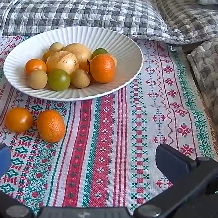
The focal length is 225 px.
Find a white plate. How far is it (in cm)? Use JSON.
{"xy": [127, 58], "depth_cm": 34.1}
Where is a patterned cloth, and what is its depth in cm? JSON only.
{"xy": [103, 148], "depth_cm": 25.0}
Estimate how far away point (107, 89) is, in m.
0.278
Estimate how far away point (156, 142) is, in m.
0.249
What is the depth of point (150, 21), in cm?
42.3
